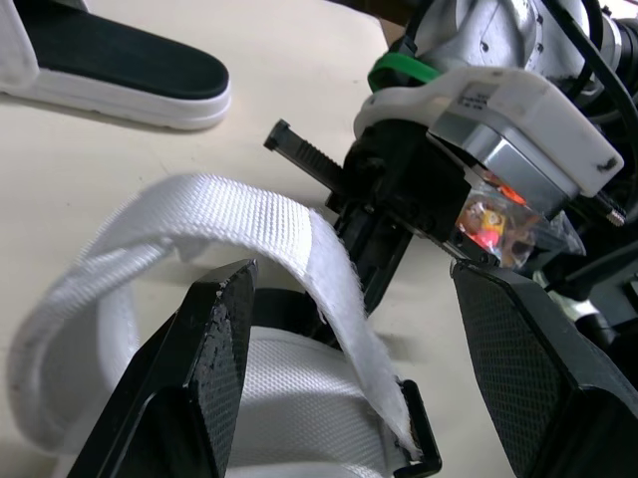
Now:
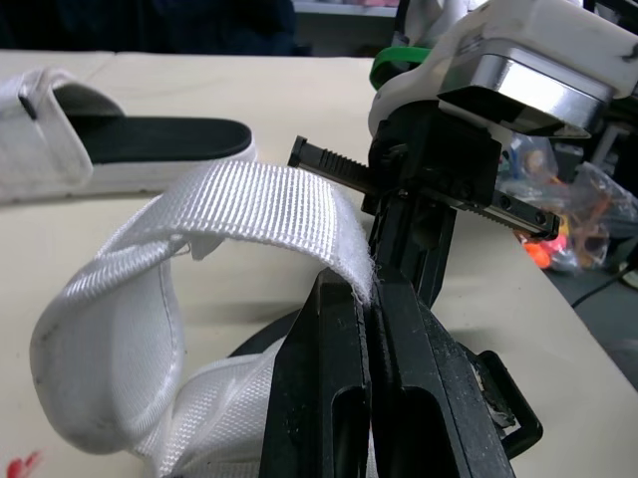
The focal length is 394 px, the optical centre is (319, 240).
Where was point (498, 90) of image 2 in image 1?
[485, 163]
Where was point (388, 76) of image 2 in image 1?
[387, 82]
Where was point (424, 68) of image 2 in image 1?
[423, 93]
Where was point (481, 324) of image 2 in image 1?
[403, 332]
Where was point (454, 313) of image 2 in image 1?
[383, 320]
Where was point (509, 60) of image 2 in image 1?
[503, 138]
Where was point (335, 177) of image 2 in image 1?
[308, 170]
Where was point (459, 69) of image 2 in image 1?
[455, 119]
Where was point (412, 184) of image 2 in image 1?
[380, 205]
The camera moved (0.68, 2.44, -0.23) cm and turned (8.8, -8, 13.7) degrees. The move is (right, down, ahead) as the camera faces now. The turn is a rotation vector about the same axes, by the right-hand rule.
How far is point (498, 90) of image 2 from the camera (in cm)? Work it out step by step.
In image 1: (485, 163)
Lens distortion: small
With the camera's turn undone = (485, 163) rotated by (-8.8, 8, -13.7) degrees = (531, 176)
Parallax in y = 176 − 90 = 86 px
Pixels from centre = 176 − 240 = -64 px
Depth = (focal length × move down − pixels from centre × move ahead) / parallax = (394 × 2.44 − (-64) × (-0.23)) / 86 = (961.36 − 14.72) / 86 = 946.64 / 86 = 11.0 cm
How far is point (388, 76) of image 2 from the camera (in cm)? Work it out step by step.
In image 1: (387, 82)
Lens distortion: small
With the camera's turn undone = (387, 82) rotated by (-8.8, 8, -13.7) degrees = (408, 127)
Parallax in y = 127 − 76 = 51 px
Pixels from centre = 127 − 240 = -113 px
Depth = (focal length × move down − pixels from centre × move ahead) / parallax = (394 × 2.44 − (-113) × (-0.23)) / 51 = (961.36 − 25.99) / 51 = 935.37 / 51 = 18.3 cm
